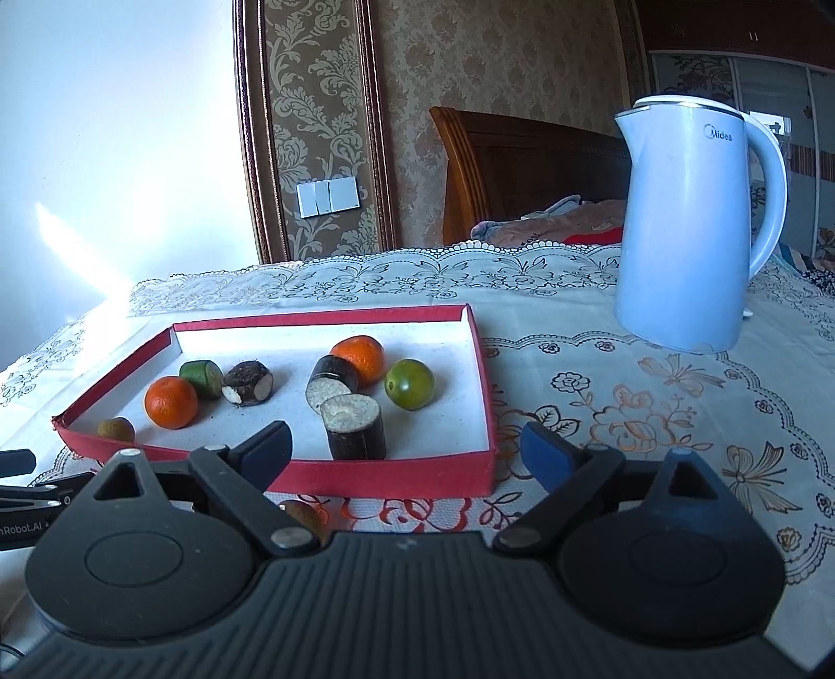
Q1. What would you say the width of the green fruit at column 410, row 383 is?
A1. 3.4cm

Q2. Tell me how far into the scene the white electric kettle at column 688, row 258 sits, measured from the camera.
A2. 27.9cm

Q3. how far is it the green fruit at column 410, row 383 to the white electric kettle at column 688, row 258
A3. 27.2cm

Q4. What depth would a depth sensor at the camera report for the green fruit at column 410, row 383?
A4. 25.8cm

